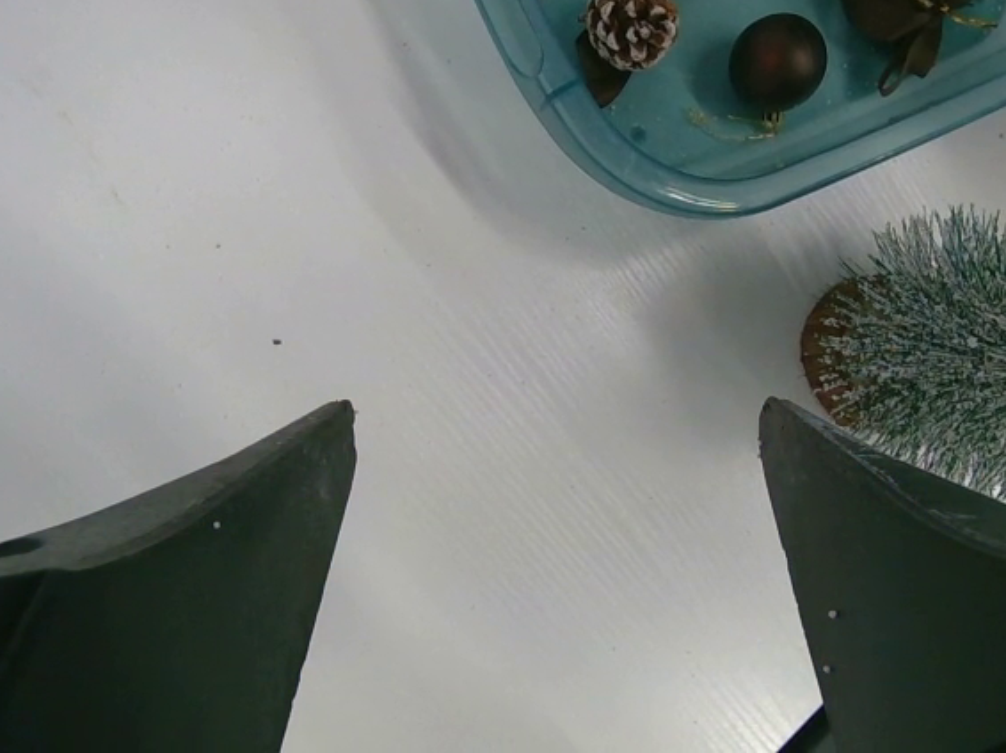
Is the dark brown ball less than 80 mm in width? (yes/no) Yes
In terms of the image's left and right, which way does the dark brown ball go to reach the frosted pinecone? Left
